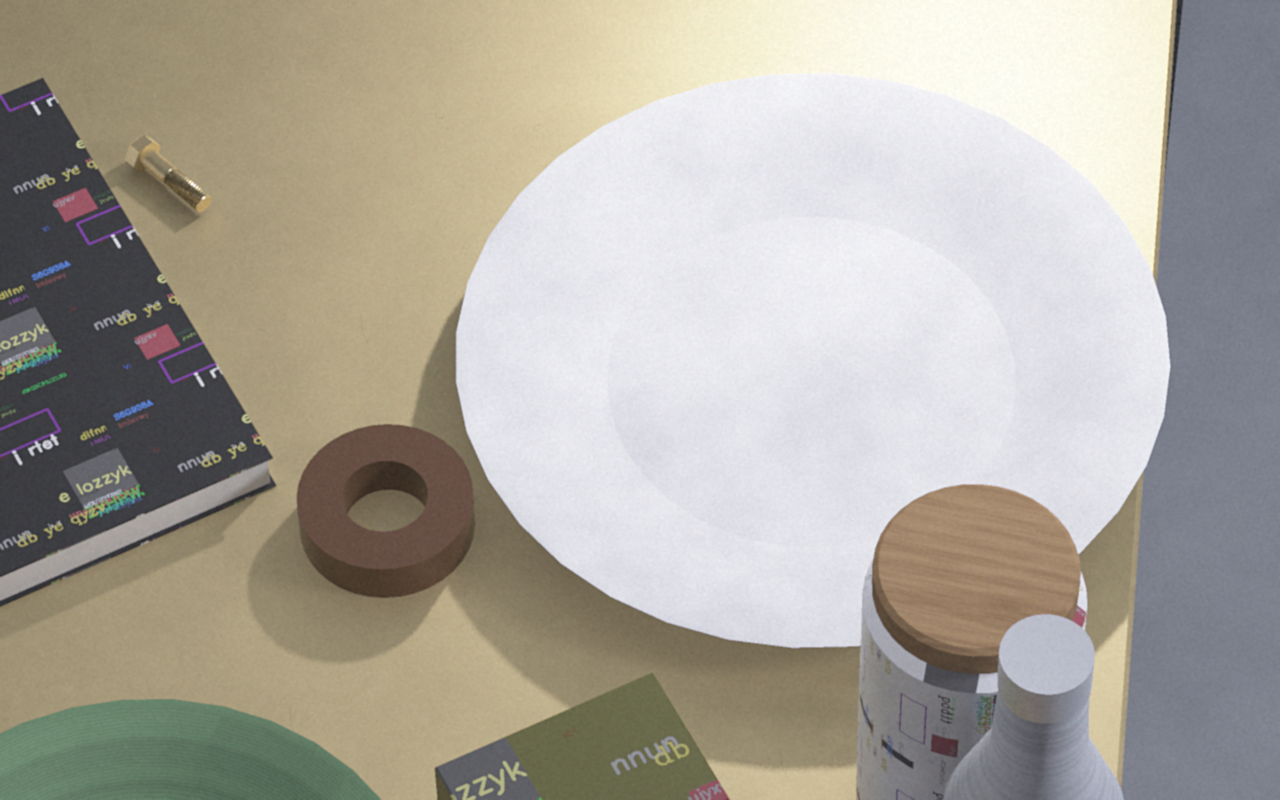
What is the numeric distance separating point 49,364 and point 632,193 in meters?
0.24

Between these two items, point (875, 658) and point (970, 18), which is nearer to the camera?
point (875, 658)

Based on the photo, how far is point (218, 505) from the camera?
6.468ft

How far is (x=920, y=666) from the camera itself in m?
1.76

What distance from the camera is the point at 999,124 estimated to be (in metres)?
2.04

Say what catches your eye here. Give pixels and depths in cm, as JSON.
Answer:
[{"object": "jar", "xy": [950, 627], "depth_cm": 175.1}]

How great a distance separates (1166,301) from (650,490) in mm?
1081

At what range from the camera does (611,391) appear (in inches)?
78.57

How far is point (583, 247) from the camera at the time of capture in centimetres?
202.6

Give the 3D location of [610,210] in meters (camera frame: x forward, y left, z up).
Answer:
(2.035, 0.011, 0.073)

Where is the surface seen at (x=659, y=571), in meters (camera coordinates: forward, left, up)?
(1.933, -0.007, -0.063)

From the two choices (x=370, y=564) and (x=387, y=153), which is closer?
(x=370, y=564)

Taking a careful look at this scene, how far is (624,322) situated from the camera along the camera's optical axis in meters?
2.02

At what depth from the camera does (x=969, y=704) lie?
1.76m

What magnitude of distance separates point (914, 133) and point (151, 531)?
0.34 m

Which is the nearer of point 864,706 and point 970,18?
point 864,706

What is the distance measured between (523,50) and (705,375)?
0.589 feet

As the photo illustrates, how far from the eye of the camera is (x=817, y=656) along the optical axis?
1929 mm
